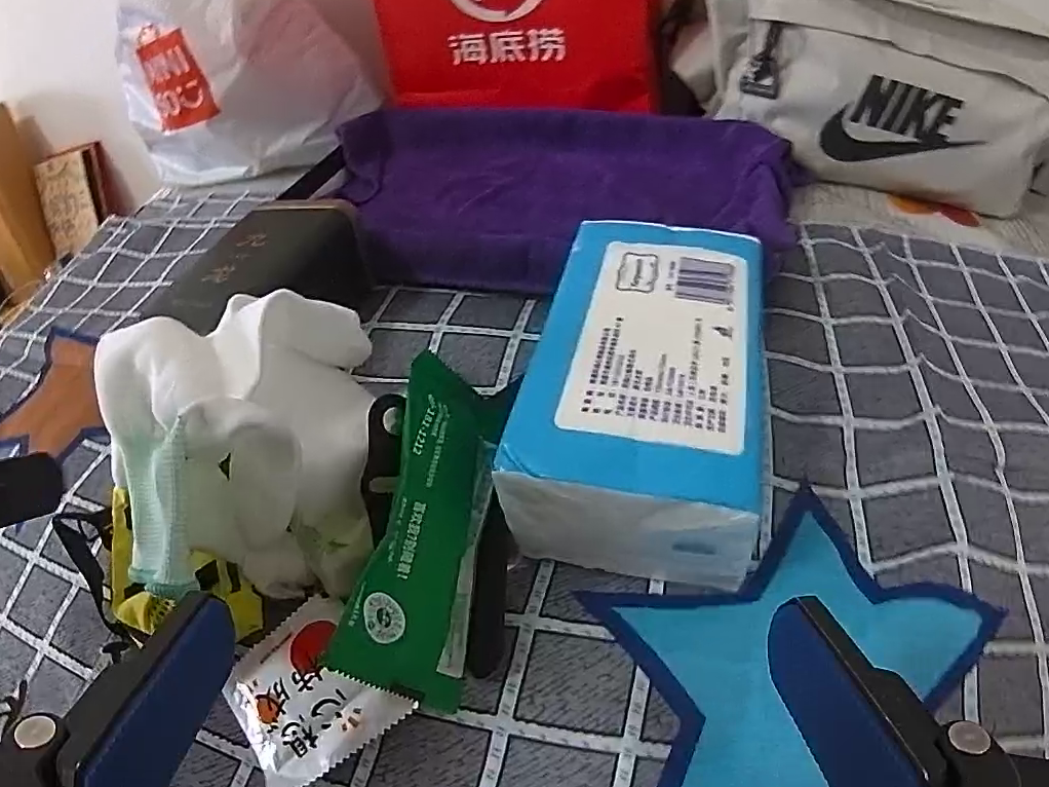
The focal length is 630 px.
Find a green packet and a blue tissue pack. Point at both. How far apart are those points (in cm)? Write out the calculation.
Green packet: at (400, 638), depth ≈ 19.3 cm
Blue tissue pack: at (629, 461), depth ≈ 19.7 cm
Difference in the image plane ≈ 9.2 cm
Depth difference = 19.7 - 19.3 = 0.4 cm
Straight-line distance = √(difference in the image plane² + depth difference²) = √(9.2² + 0.4²) = 9.2 cm
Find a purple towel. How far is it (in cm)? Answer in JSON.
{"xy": [469, 197], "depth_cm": 43.7}
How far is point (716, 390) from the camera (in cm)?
21.2
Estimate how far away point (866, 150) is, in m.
0.389
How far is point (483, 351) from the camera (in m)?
0.325
